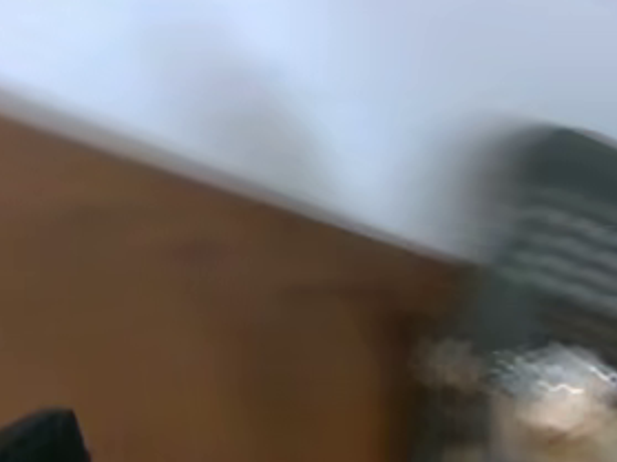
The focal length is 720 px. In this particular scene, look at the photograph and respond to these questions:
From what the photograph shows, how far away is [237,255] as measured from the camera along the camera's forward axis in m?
0.679

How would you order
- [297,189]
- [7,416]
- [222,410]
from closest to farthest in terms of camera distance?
[7,416], [222,410], [297,189]

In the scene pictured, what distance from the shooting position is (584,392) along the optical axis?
626mm

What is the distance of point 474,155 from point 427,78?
0.091 metres

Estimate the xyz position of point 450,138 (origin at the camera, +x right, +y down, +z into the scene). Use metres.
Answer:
(0.124, -0.081, 0.613)

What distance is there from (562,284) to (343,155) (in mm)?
227

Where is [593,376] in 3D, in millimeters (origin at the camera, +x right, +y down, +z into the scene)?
(263, 135, 638)

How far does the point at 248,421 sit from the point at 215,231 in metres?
0.183

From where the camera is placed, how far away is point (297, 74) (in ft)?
1.971

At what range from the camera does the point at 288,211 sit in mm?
723

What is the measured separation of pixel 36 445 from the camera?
0.300ft

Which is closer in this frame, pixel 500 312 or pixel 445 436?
pixel 500 312

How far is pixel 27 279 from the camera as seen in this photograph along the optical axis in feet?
2.009

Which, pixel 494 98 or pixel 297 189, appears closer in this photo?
pixel 494 98

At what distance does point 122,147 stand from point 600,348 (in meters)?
0.483

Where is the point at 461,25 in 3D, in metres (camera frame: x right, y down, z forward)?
(0.115, -0.155, 0.526)

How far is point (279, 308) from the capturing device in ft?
2.165

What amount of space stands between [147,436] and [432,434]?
21.4cm

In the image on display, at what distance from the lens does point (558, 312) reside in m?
0.599

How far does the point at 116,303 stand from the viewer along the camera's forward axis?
621 millimetres

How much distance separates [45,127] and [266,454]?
1.188 ft

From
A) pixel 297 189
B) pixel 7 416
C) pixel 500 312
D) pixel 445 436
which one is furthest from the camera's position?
pixel 297 189
